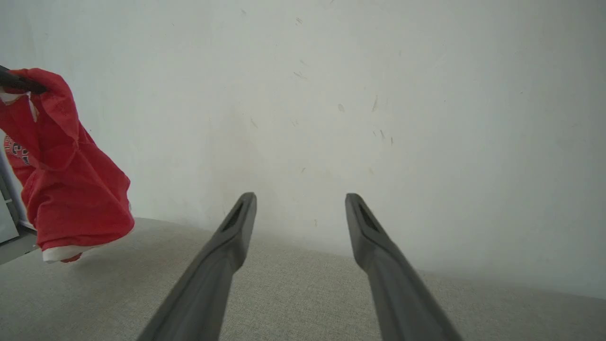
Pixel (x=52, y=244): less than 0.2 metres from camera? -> No.
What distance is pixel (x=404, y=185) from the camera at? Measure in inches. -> 16.9 inches.
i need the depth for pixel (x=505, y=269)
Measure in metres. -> 0.409 metres.
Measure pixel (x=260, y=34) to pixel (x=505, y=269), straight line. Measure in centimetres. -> 63.1 centimetres.
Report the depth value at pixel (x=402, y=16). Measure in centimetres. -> 35.5 centimetres.
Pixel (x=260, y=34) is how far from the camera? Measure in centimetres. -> 44.4 centimetres.
